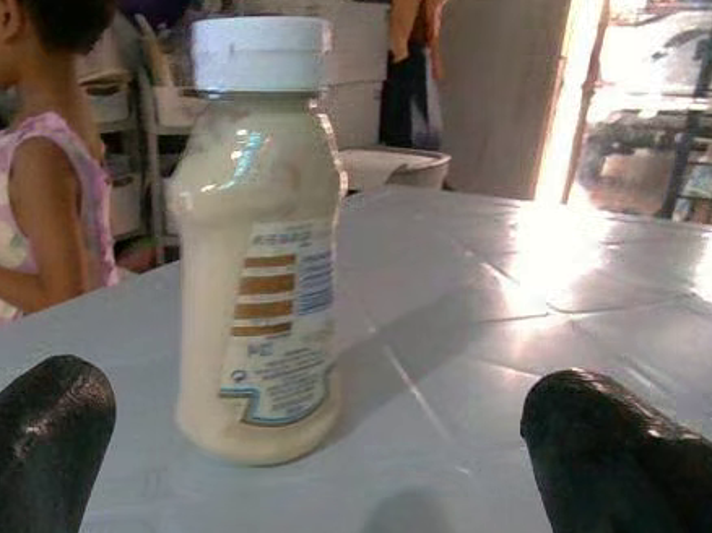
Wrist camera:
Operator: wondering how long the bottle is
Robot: 13.7cm
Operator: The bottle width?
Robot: 4.8cm
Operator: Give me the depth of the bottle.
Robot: 19.2cm
